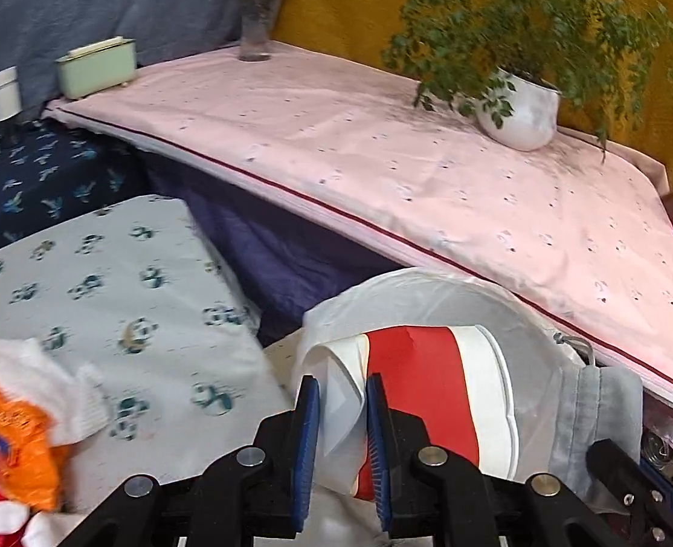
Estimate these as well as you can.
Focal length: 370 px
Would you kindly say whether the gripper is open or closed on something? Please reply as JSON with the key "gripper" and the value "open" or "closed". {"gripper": "closed"}
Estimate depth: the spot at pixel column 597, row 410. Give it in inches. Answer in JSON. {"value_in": 5.7}
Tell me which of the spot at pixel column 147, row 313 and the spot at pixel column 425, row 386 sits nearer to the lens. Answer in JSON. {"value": "spot at pixel column 425, row 386"}
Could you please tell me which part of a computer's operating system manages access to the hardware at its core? The kernel
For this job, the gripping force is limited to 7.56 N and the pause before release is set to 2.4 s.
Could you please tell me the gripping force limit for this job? The gripping force limit for this job is 7.56 N.
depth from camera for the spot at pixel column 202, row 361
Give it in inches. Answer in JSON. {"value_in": 10.6}
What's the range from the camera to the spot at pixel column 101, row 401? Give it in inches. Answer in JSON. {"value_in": 8.7}
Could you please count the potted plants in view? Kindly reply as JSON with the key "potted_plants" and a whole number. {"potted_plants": 1}
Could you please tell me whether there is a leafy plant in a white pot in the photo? Yes, there is a leafy plant in a white pot.
